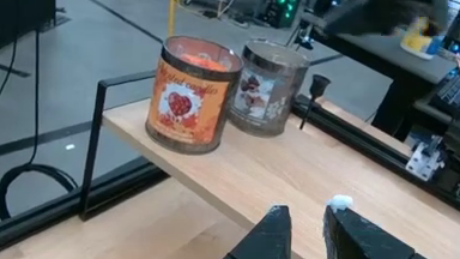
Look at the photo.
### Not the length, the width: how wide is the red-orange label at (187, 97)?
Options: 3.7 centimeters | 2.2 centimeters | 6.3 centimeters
6.3 centimeters

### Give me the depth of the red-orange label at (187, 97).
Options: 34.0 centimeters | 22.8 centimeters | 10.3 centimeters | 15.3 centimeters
34.0 centimeters

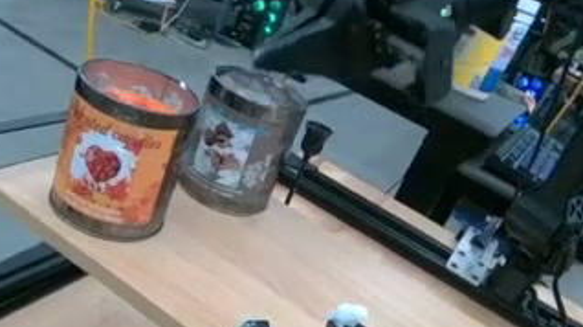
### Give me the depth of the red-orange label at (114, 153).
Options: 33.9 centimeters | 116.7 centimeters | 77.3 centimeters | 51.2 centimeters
33.9 centimeters

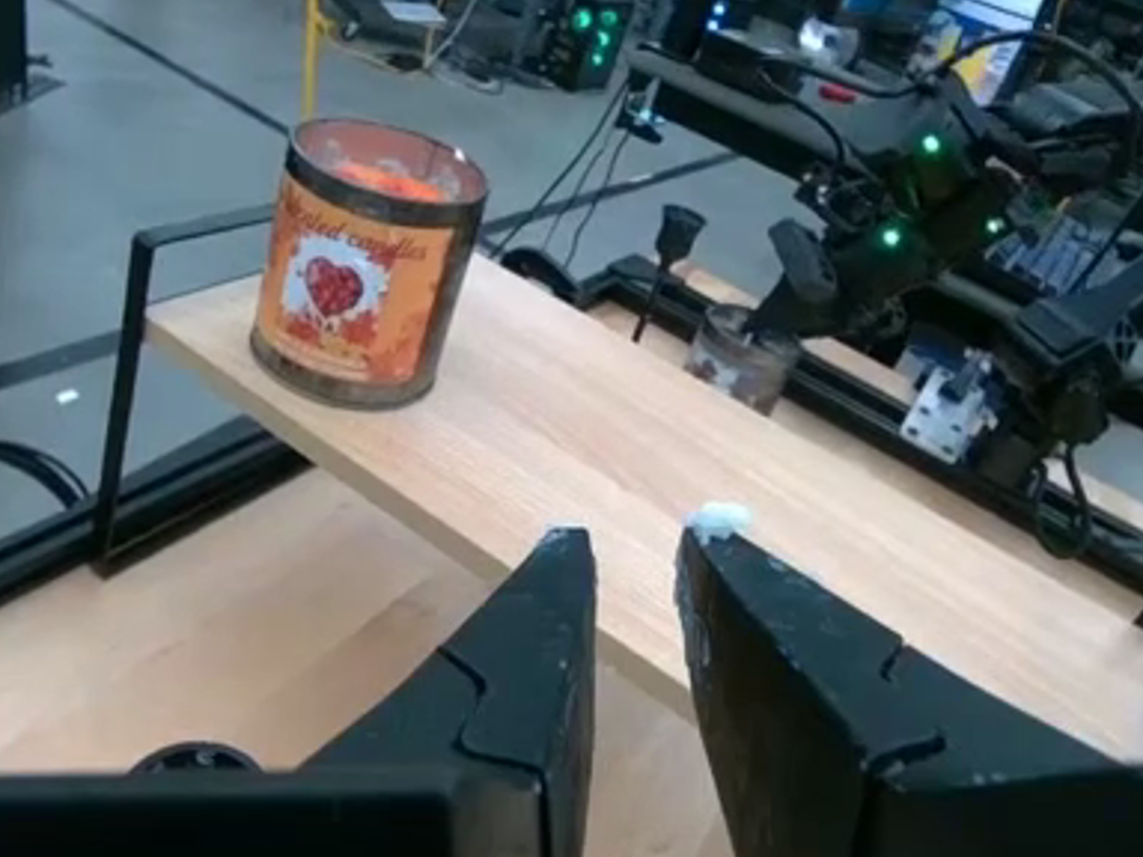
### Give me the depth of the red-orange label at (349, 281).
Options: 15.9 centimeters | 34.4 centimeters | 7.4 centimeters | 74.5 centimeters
34.4 centimeters

